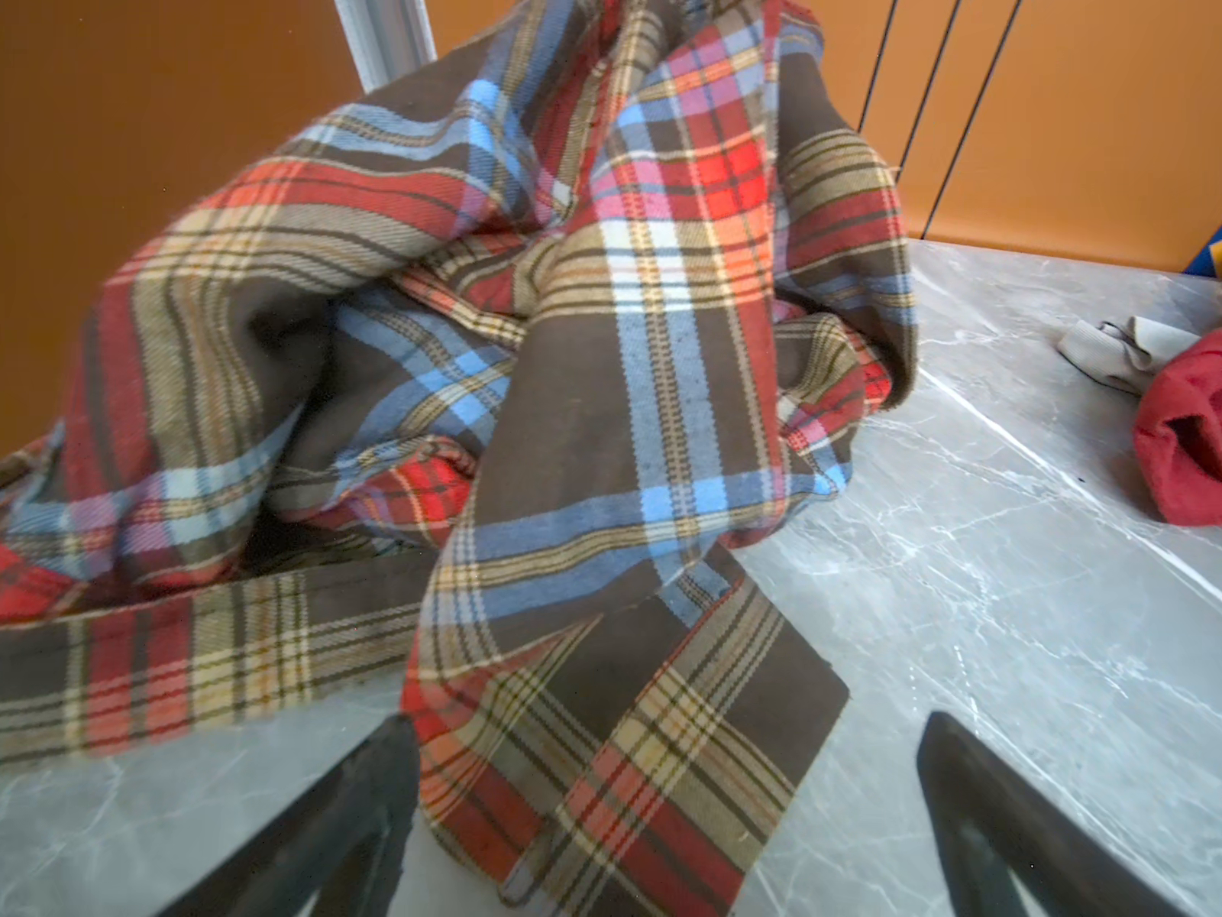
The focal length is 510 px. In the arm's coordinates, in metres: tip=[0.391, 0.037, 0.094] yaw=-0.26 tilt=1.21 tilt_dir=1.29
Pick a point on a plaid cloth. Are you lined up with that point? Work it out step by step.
Plaid cloth: pixel (350, 393)
Where the gripper would land if lowered straight down: (656, 822)
Offset right in the picture ≈ -0.092 m
Offset up in the picture ≈ 0.087 m
Picture right, in the arm's axes = (cos(yaw), sin(yaw)) = (cos(-0.26), sin(-0.26)) = (0.966, -0.257)
Picture up, in the arm's axes = (-sin(yaw), cos(yaw)) = (0.257, 0.966)
Move = offset right × picture right + offset up × picture up = -0.092 × (0.966, -0.257) + 0.087 × (0.257, 0.966) = (-0.067, 0.108) m
Goal = tip + move = (0.391, 0.037) + (-0.067, 0.108) = (0.324, 0.145) m
Distance to move = √((-0.067)² + 0.108²) = 0.127 m
Lined up (within 0.02 m)? 0.127 ≥ 0.02, so no
